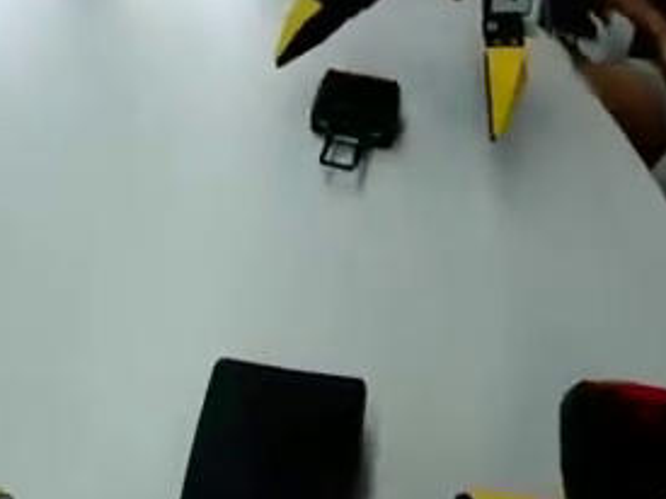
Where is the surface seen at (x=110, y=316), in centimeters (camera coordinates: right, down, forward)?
(-8.9, 2.7, 19.2)

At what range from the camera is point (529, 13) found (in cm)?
24.5

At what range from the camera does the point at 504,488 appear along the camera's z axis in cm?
16.1

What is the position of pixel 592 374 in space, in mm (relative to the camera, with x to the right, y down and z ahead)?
(113, 52, 196)

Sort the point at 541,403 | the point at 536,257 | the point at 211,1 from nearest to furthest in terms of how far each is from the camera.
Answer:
the point at 541,403 → the point at 536,257 → the point at 211,1

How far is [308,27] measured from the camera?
0.275 m

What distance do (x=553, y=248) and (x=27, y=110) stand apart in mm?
335

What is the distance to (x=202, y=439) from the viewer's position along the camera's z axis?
133 millimetres

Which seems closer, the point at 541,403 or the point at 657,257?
the point at 541,403

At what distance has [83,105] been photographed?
301mm

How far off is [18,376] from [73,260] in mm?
63

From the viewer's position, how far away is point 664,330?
0.216m

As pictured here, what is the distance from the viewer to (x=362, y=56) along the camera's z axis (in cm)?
36.9

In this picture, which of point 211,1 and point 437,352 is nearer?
point 437,352

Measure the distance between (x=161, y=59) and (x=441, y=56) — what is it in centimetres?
21.7

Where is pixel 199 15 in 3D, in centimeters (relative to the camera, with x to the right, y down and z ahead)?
(-11.2, -21.1, 41.6)

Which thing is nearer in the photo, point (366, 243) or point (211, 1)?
point (366, 243)

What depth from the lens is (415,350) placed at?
7.77 inches

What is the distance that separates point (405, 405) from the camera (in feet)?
0.592

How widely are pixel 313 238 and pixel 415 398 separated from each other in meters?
0.087

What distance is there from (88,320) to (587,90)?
0.397m

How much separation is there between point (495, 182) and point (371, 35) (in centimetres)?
19.7

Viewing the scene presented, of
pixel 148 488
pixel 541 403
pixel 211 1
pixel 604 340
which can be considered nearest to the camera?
pixel 148 488
